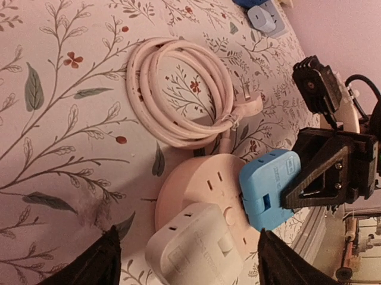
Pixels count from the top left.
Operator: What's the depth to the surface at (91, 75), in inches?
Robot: 5.1 in
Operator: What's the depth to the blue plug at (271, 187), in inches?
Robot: 5.8 in
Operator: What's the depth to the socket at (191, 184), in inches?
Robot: 5.1 in
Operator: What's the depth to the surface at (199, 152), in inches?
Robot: 7.1 in
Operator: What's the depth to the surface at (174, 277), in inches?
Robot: 3.6 in
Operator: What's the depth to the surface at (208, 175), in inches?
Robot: 5.6 in
